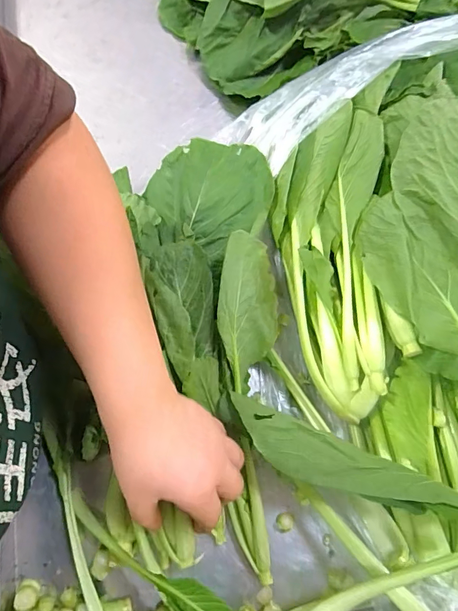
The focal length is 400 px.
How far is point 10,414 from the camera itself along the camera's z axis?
0.25 m

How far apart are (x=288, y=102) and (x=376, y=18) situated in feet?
0.60

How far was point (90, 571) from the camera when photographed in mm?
330

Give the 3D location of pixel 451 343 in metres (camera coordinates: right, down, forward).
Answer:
(0.180, 0.031, 0.324)

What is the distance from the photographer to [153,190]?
47.5 cm

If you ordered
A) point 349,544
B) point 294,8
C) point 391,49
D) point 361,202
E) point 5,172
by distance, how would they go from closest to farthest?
point 5,172 < point 349,544 < point 361,202 < point 391,49 < point 294,8

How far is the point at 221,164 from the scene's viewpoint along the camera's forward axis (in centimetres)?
45.1

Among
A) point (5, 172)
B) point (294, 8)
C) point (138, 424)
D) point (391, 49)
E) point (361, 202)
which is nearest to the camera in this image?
point (5, 172)

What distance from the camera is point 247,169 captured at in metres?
0.45

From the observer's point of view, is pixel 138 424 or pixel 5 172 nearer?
pixel 5 172

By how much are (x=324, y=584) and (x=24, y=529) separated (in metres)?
0.28

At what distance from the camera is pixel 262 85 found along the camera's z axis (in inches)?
20.16

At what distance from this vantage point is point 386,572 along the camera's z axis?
301mm

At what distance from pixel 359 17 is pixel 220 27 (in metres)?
0.17

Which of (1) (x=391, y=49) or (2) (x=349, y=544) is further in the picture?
(1) (x=391, y=49)

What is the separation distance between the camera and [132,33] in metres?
0.57

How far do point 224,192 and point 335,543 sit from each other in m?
0.36

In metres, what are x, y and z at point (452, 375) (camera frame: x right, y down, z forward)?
(0.185, 0.059, 0.330)

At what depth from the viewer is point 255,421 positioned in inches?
13.11

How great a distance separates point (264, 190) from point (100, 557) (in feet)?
1.28

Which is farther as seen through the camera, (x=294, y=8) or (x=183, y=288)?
(x=294, y=8)

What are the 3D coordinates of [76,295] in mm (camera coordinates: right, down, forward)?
(-100, -6, 259)

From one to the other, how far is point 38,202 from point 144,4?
19.77 inches
